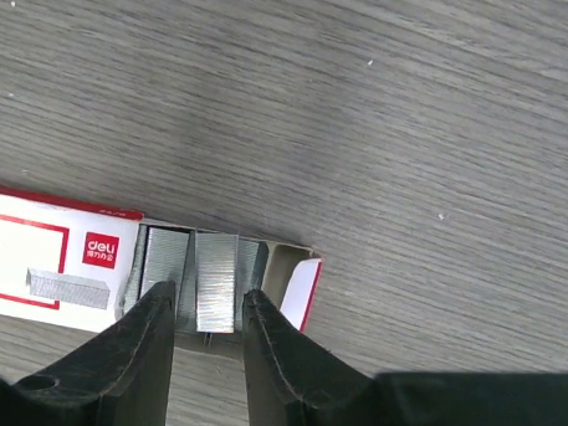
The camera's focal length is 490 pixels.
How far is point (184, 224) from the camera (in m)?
0.16
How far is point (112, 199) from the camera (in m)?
0.15
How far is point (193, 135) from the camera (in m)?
0.15
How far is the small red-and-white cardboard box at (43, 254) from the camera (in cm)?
15.4
